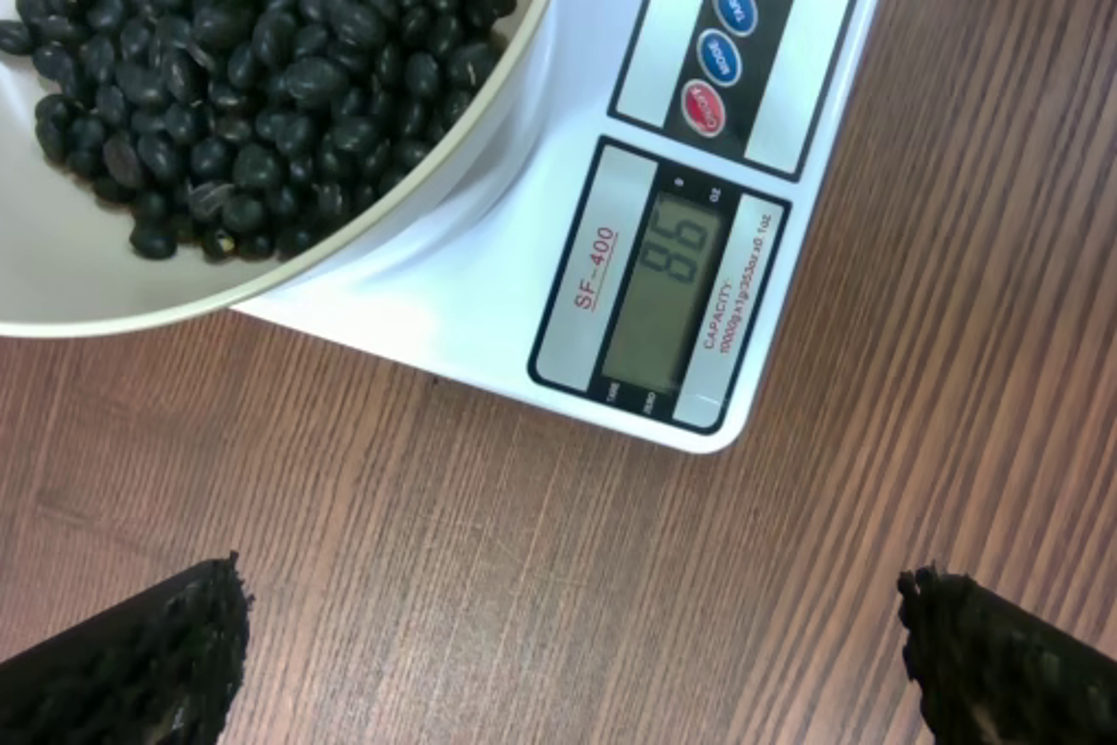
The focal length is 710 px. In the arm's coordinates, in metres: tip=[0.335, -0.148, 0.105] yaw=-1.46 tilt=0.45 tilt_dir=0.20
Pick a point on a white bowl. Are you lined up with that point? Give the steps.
White bowl: pixel (14, 264)
Going straight down, the gripper lands at: (609, 464)
Gap right in the picture ≈ -0.114 m
Gap up in the picture ≈ 0.050 m
Picture right, in the arm's axes = (cos(yaw), sin(yaw)) = (cos(-1.46), sin(-1.46)) = (0.111, -0.994)
Picture up, in the arm's axes = (-sin(yaw), cos(yaw)) = (0.994, 0.111)
Move = gap right · picture right + gap up · picture up = -0.114 · (0.111, -0.994) + 0.050 · (0.994, 0.111) = (0.037, 0.119) m
Goal = tip + move = (0.335, -0.148) + (0.037, 0.119) = (0.372, -0.029) m
Distance to move = √(0.037² + 0.119²) = 0.125 m
Lined up (within 0.02 m)? 0.125 ≥ 0.02, so no
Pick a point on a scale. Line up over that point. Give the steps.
Scale: pixel (579, 292)
Going straight down, the gripper lands at: (609, 464)
Gap right in the picture ≈ -0.008 m
Gap up in the picture ≈ 0.049 m
Picture right, in the arm's axes = (cos(yaw), sin(yaw)) = (cos(-1.46), sin(-1.46)) = (0.111, -0.994)
Picture up, in the arm's axes = (-sin(yaw), cos(yaw)) = (0.994, 0.111)
Move = gap right · picture right + gap up · picture up = -0.008 · (0.111, -0.994) + 0.049 · (0.994, 0.111) = (0.048, 0.013) m
Goal = tip + move = (0.335, -0.148) + (0.048, 0.013) = (0.383, -0.135) m
Distance to move = √(0.048² + 0.013²) = 0.050 m
Lined up to begin with (within 0.02 m)? 0.050 ≥ 0.02, so no
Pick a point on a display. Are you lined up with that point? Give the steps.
Display: pixel (671, 274)
Going straight down, the gripper lands at: (609, 464)
Gap right in the picture ≈ 0.017 m
Gap up in the picture ≈ 0.053 m
Picture right, in the arm's axes = (cos(yaw), sin(yaw)) = (cos(-1.46), sin(-1.46)) = (0.111, -0.994)
Picture up, in the arm's axes = (-sin(yaw), cos(yaw)) = (0.994, 0.111)
Move = gap right · picture right + gap up · picture up = 0.017 · (0.111, -0.994) + 0.053 · (0.994, 0.111) = (0.055, -0.011) m
Goal = tip + move = (0.335, -0.148) + (0.055, -0.011) = (0.390, -0.159) m
Distance to move = √(0.055² + (-0.011)²) = 0.056 m
Lined up (within 0.02 m)? 0.056 ≥ 0.02, so no
